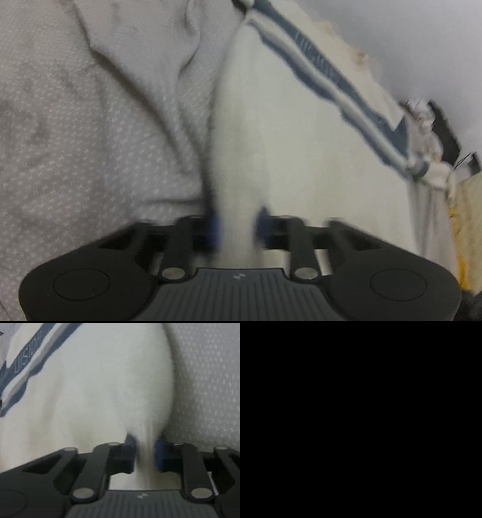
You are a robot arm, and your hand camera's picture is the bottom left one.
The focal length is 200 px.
point (196, 462) distance to camera: 78 mm
point (173, 462) camera distance: 90 mm
point (28, 497) vs point (73, 473) farther: point (73, 473)
point (239, 457) distance from lens: 76 mm
depth to point (205, 481): 64 mm
